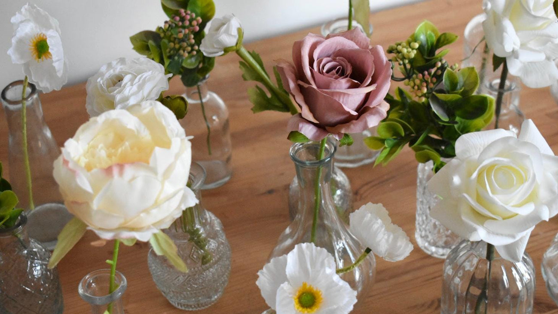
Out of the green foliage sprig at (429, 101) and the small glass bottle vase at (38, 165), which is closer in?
the green foliage sprig
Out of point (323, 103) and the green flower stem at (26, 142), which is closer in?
point (323, 103)
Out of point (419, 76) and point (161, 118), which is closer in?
point (161, 118)
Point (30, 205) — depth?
0.940 m
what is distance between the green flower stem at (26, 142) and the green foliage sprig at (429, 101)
0.350 m
